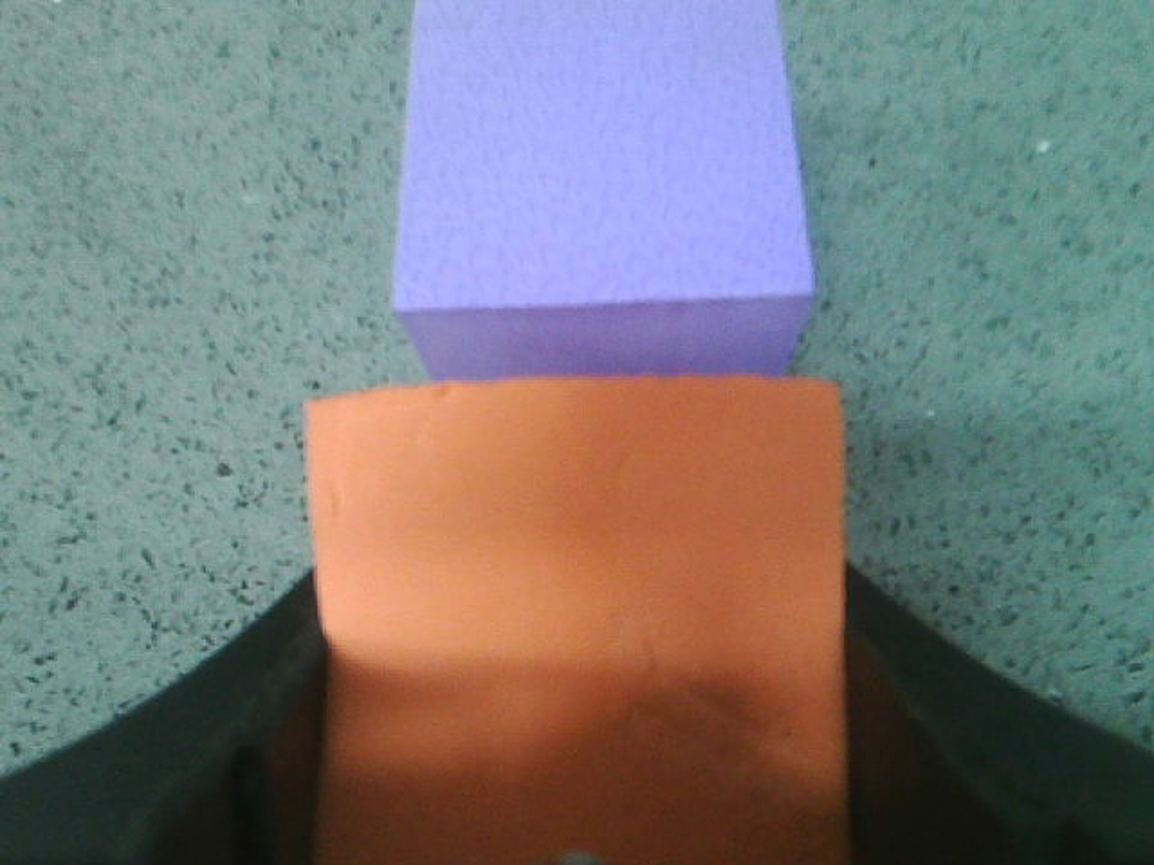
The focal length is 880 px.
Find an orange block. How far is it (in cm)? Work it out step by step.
Pixel: (579, 575)
Edge pixels: (325, 626), (843, 619)
Size in pixels = sqrt((843 - 325)^2 + (626 - 619)^2) = 518 px
True size: about 5.3 cm
Distance = focal length * true size / size in pixels = 880 * 5.3 / 518 = 9.0 cm
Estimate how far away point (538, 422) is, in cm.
9.1
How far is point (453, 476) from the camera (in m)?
0.09
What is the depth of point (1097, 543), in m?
0.17
